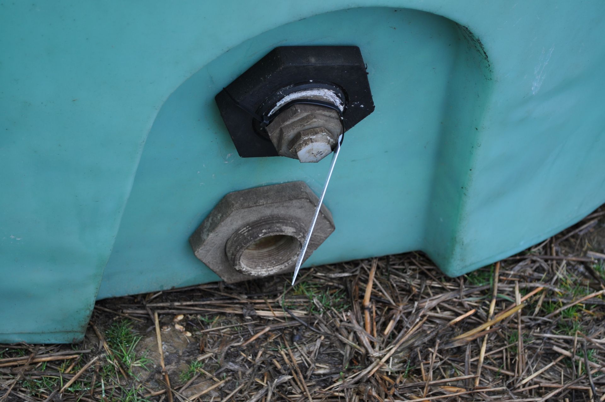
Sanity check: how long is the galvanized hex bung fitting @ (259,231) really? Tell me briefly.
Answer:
Around 12.8 cm, longest side.
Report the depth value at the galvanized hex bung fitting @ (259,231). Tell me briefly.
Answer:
Depth: 81.9 cm.
